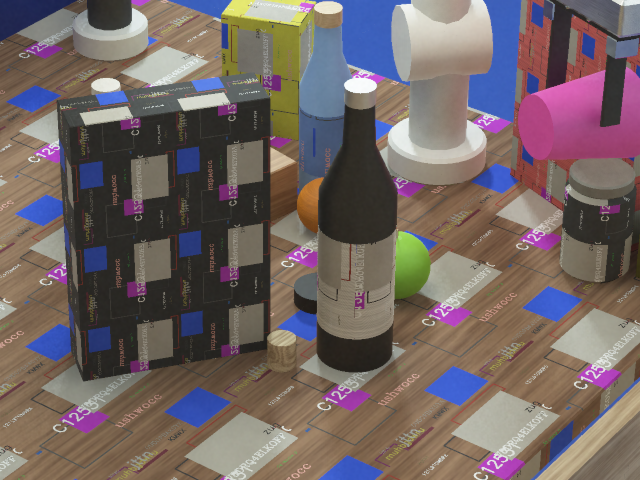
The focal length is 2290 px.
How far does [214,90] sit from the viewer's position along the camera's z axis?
214.9cm

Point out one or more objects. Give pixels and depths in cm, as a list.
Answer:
- bottle (322,95): 244.5 cm
- cup (577,121): 203.8 cm

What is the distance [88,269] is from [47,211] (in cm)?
34.7

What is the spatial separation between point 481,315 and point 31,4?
0.83 meters

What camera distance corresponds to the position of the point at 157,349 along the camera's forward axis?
2249 mm

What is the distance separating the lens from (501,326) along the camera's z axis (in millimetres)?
2331

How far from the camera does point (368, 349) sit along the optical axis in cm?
224.8

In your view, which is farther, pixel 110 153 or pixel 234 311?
pixel 234 311

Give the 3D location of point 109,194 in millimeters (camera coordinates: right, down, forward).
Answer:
(-196, -42, 2139)

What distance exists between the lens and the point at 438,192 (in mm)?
2551

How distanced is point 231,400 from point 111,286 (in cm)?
16.1

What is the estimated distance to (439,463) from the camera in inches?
84.22

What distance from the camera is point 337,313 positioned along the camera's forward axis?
222.8 centimetres

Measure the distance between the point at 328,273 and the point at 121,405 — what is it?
0.776 feet

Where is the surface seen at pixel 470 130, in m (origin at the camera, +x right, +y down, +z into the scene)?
(0.171, -0.124, 2.599)

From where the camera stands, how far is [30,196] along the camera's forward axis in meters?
2.53

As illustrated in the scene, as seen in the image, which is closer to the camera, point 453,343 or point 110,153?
point 110,153

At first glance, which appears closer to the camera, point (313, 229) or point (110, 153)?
point (110, 153)
